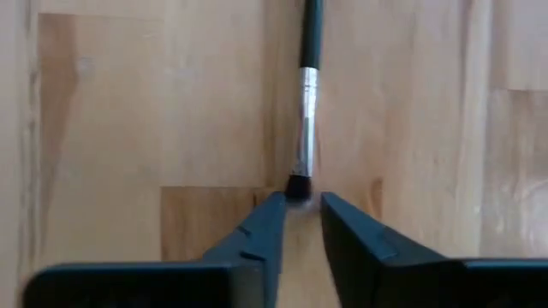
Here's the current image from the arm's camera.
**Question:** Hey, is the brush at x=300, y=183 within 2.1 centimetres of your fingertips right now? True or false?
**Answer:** true

